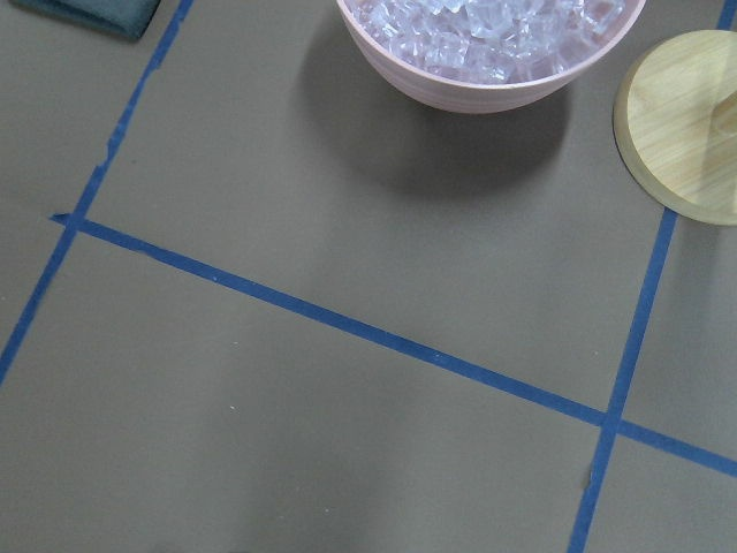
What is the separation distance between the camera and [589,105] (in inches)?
15.68

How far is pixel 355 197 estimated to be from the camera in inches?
15.20

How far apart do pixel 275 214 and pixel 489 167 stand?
6.28 inches

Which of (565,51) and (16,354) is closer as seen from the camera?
(565,51)

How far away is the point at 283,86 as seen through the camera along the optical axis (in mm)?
403

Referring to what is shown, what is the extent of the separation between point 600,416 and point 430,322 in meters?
0.129

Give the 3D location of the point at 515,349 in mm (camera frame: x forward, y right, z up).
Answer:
(364, 99, -51)

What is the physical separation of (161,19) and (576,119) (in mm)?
328

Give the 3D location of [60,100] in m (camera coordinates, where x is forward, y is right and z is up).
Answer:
(0.404, -0.235, 0.132)

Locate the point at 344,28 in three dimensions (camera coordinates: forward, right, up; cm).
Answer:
(41.3, -1.9, 19.1)

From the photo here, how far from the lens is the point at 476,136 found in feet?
1.293

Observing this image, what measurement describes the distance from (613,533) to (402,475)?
0.140m

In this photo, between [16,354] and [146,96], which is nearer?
[16,354]

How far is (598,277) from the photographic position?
373mm

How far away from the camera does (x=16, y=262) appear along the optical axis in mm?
380

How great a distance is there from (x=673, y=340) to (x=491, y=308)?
0.126 m

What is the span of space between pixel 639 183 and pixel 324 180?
0.750 feet

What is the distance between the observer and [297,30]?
413 millimetres

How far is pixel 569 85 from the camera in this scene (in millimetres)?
401

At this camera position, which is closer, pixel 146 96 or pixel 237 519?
pixel 237 519

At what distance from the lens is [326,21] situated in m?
0.414

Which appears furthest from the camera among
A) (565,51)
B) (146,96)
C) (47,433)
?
(146,96)

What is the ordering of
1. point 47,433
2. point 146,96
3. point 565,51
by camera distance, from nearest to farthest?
1. point 565,51
2. point 47,433
3. point 146,96
